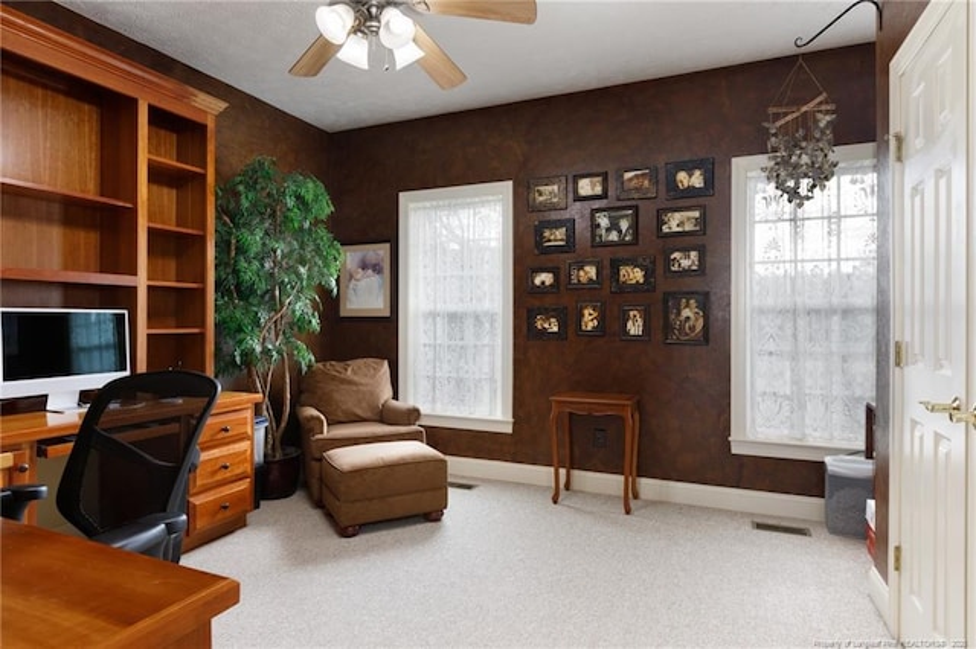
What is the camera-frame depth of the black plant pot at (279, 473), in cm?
381.1
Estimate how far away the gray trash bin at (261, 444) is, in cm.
369.9
